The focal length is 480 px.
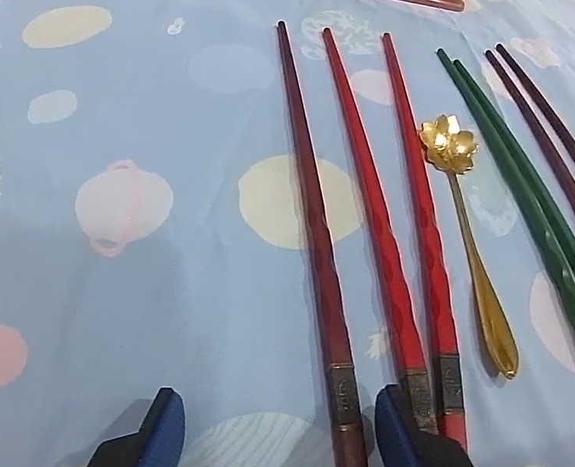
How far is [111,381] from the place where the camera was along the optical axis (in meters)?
0.122

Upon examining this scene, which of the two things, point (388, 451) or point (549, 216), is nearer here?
point (388, 451)

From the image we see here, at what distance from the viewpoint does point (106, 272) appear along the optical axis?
14.3cm

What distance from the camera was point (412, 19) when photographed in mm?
290

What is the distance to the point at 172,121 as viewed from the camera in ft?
0.628

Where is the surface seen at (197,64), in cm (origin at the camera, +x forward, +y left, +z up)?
(22.0, 4.3, 8.3)

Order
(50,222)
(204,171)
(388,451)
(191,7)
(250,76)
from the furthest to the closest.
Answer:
(191,7) > (250,76) > (204,171) > (50,222) > (388,451)

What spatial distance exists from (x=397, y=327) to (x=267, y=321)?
0.040 m

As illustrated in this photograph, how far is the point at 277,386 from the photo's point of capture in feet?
0.422

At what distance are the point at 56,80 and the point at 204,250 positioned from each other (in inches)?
4.97

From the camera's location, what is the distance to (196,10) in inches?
10.07

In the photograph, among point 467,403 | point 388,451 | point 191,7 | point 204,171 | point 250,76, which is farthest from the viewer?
point 191,7

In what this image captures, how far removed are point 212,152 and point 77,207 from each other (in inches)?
2.21

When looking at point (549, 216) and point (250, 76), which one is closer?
point (549, 216)

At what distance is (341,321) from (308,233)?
3.5 centimetres

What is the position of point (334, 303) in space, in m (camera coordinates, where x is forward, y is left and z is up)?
(0.146, -0.015, -0.022)

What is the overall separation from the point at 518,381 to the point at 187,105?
6.68 inches

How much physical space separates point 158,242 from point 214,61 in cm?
11.3

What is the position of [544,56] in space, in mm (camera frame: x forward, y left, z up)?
(299, -189, 134)

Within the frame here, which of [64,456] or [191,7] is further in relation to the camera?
[191,7]

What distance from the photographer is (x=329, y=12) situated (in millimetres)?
275

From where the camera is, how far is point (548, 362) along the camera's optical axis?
0.474ft

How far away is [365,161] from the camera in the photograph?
7.39 inches
